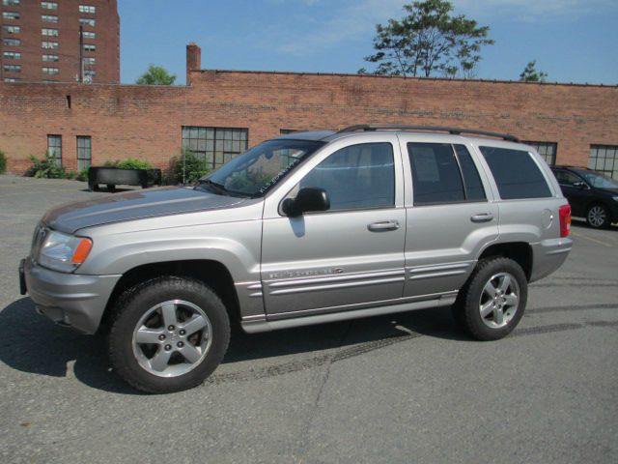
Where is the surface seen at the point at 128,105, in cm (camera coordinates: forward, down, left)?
(2506, -595, 851)

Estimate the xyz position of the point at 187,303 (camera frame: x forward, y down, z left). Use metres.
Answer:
(3.54, 0.47, 0.81)

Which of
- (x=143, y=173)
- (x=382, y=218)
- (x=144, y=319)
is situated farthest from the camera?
(x=143, y=173)

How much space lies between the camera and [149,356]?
11.8 feet

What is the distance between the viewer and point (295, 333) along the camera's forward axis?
4.87 meters

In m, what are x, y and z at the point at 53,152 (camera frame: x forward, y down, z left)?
(26.27, -3.94, 12.64)

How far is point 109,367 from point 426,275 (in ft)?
8.47

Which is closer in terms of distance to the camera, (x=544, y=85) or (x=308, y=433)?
(x=308, y=433)

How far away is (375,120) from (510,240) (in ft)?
65.5

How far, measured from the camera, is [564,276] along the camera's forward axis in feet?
25.9

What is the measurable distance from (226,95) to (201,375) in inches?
879

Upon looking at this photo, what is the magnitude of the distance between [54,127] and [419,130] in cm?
2512

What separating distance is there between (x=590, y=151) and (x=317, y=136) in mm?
23830

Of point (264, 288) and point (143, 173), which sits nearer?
point (264, 288)

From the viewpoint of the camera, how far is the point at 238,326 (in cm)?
484

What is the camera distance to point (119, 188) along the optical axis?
21.9 m

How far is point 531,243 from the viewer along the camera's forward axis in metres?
4.99

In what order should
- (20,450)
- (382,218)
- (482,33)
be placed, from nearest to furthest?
1. (20,450)
2. (382,218)
3. (482,33)

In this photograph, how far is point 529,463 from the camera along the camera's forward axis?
2912 millimetres

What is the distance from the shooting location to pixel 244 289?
3705 millimetres

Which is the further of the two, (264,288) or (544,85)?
(544,85)

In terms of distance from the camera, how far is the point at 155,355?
350 centimetres

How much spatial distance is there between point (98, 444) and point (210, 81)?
915 inches
